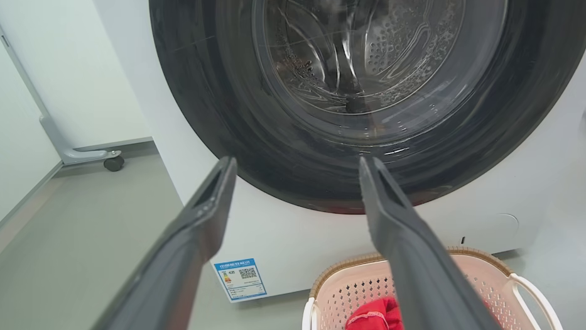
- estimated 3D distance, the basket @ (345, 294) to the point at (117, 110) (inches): 41.1
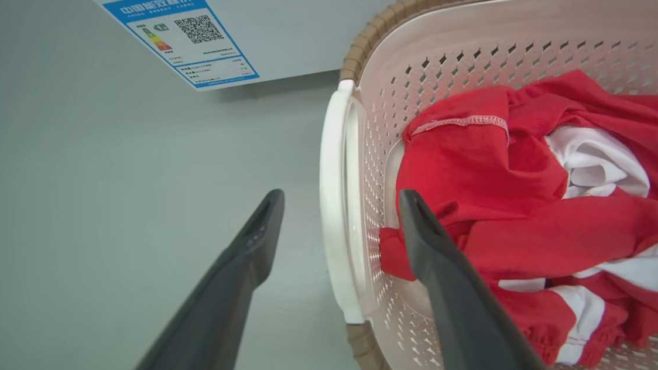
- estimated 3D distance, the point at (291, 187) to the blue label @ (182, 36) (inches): 6.6
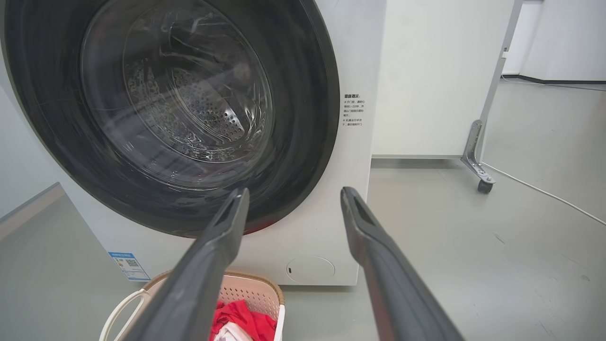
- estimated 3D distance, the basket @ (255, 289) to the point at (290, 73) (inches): 16.1
